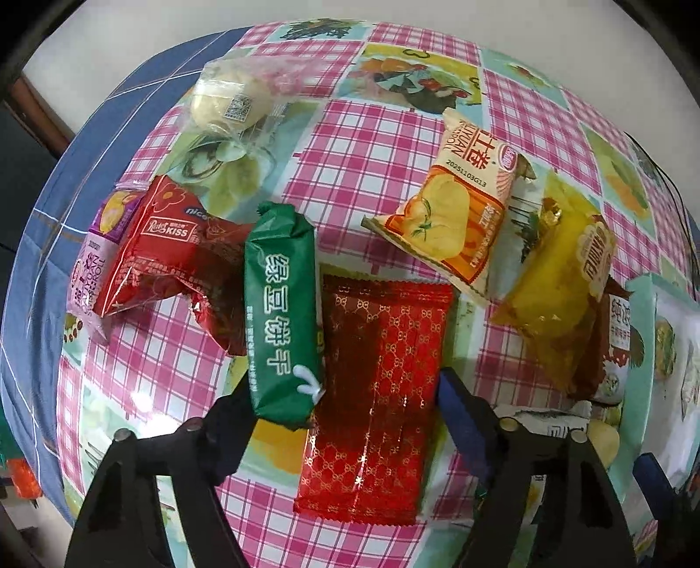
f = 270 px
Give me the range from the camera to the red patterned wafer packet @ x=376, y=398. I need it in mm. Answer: About 108 millimetres
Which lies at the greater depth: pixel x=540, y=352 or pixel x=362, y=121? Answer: Pixel x=362, y=121
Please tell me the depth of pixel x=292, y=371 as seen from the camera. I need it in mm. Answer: About 82 millimetres
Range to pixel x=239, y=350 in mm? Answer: About 117 millimetres
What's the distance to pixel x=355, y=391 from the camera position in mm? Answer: About 109 millimetres
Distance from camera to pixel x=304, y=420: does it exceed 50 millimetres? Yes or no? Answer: Yes
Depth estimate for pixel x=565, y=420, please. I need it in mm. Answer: About 89 millimetres
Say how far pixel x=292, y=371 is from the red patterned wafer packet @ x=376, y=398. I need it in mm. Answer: About 44 millimetres
